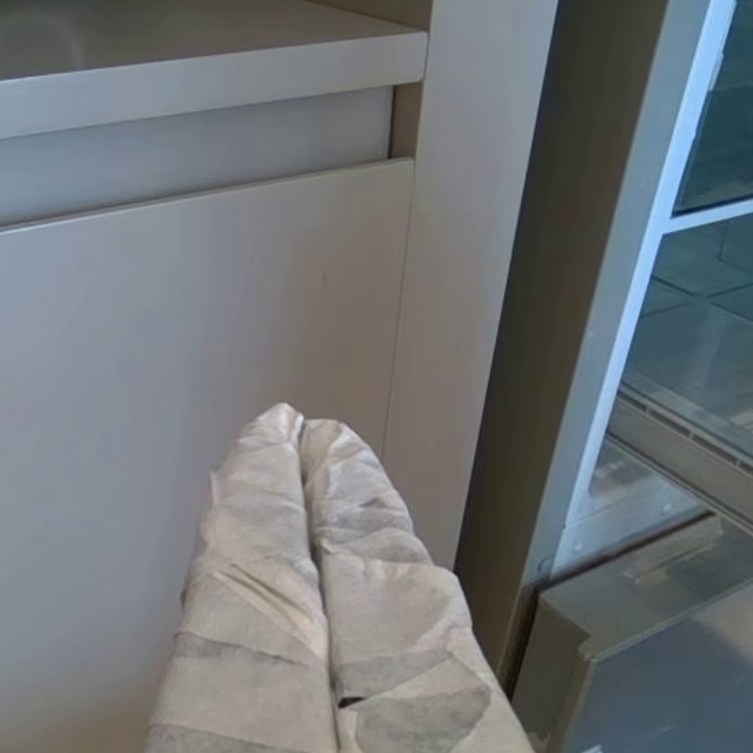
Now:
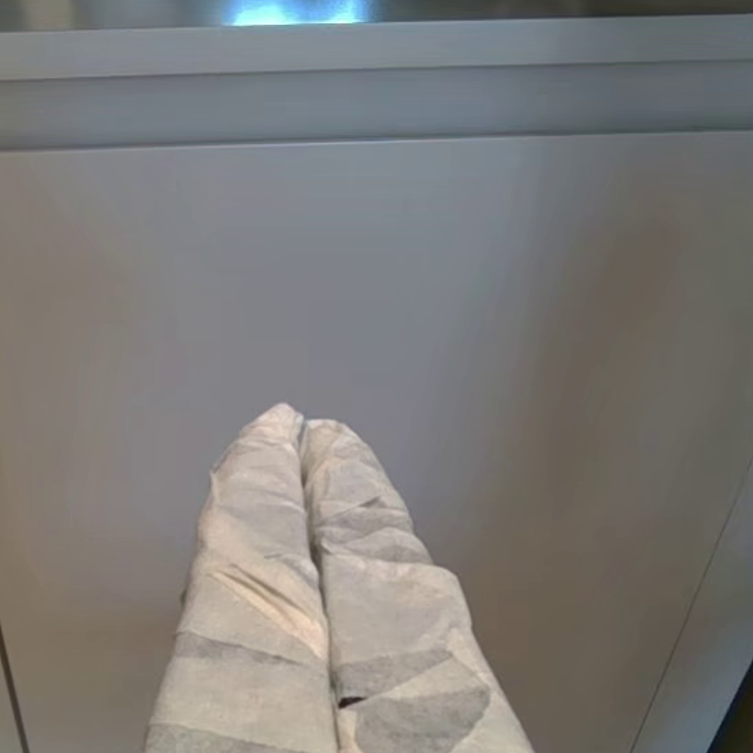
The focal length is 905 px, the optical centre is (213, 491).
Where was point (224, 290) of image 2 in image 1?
out of view
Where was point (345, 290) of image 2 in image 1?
out of view
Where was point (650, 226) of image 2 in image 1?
[195, 306]
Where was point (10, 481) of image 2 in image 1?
out of view
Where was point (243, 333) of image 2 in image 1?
out of view
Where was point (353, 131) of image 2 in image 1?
out of view
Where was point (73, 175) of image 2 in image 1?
out of view
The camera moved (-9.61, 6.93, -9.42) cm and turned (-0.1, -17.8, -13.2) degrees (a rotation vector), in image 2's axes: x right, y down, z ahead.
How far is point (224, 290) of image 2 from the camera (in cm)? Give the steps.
In image 1: out of view, so can't triangulate
Depth by eye ≈ 45.5 cm
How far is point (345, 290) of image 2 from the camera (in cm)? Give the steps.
In image 1: out of view, so can't triangulate
Depth by eye ≈ 46.1 cm
